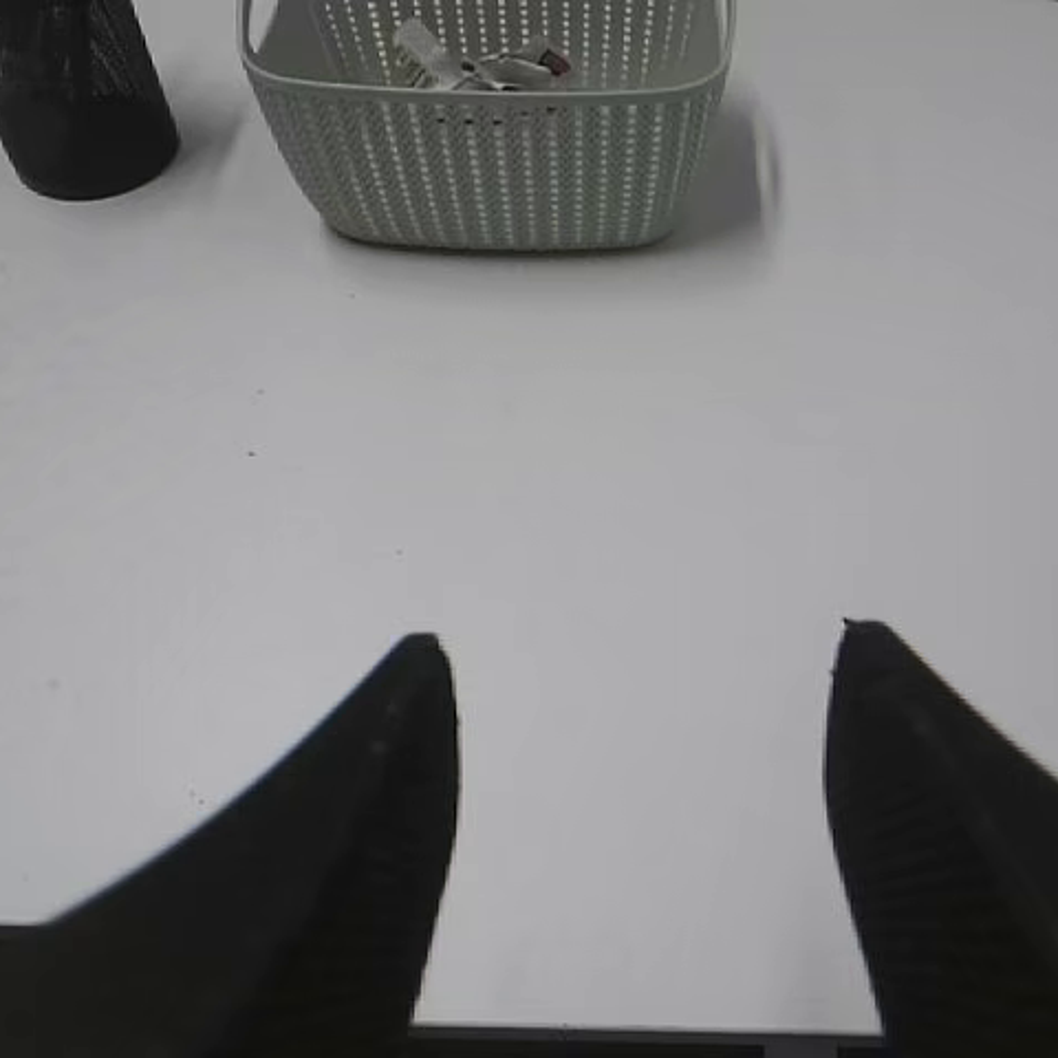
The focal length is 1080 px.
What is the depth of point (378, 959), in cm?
8.9
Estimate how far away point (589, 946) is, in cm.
31.6
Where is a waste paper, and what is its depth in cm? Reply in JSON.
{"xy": [510, 71], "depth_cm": 54.7}
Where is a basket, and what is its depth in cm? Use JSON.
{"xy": [503, 144], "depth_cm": 44.4}
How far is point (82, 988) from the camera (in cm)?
6.0
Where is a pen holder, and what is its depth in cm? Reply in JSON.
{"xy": [60, 91], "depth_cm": 48.1}
